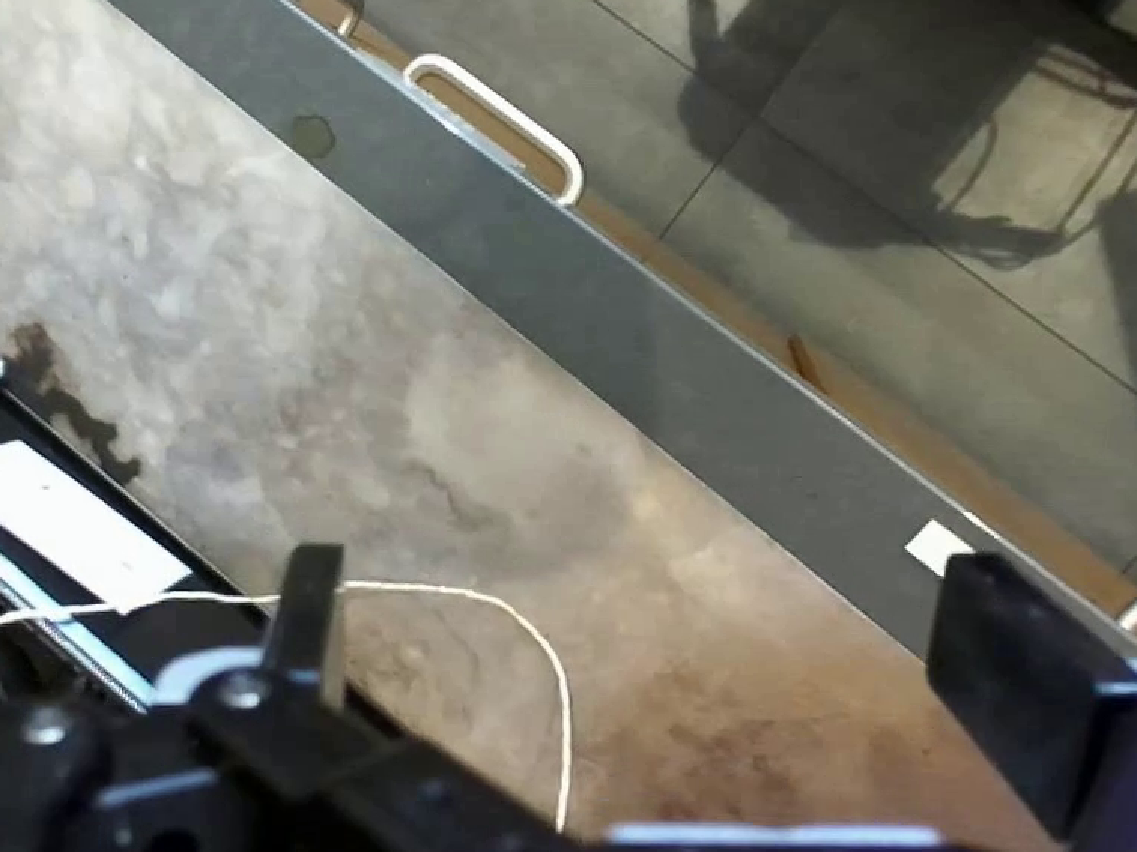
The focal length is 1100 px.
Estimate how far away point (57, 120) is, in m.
0.466
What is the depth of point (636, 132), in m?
1.214
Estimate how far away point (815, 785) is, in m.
0.424
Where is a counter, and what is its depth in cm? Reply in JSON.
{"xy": [563, 289], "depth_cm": 41.9}
